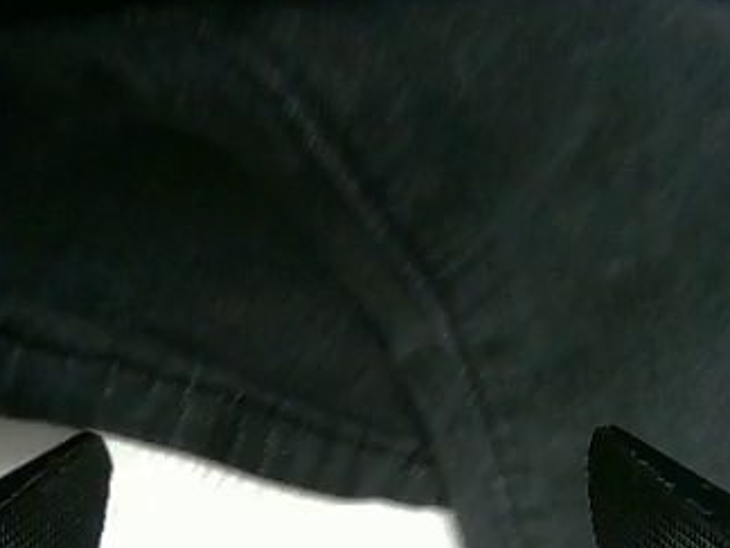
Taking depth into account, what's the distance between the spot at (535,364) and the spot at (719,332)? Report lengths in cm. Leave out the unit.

5.3

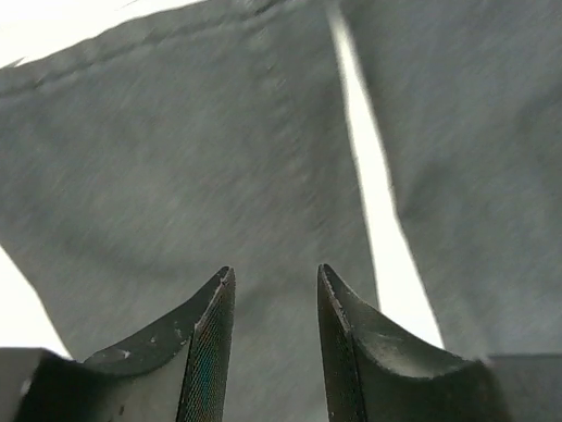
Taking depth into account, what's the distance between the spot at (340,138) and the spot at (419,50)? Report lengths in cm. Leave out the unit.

6.8

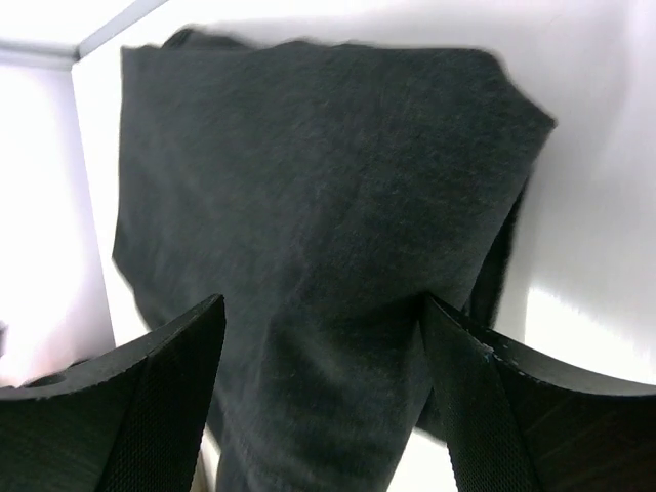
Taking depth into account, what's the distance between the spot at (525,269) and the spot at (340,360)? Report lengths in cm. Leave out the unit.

7.9

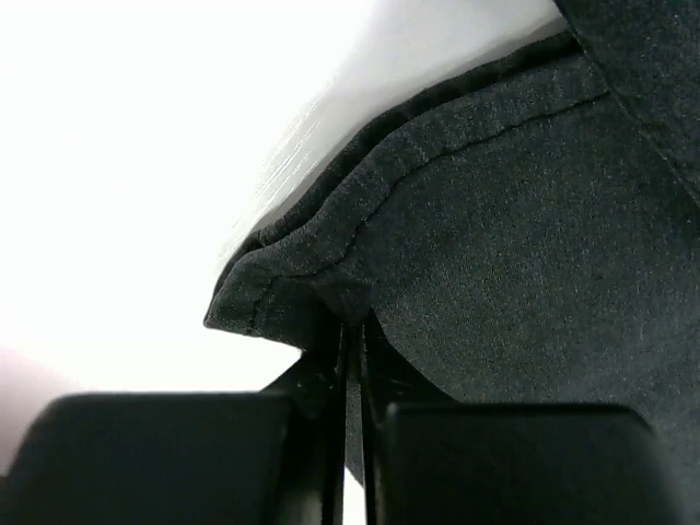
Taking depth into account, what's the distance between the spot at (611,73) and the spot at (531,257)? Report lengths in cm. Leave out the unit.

5.6

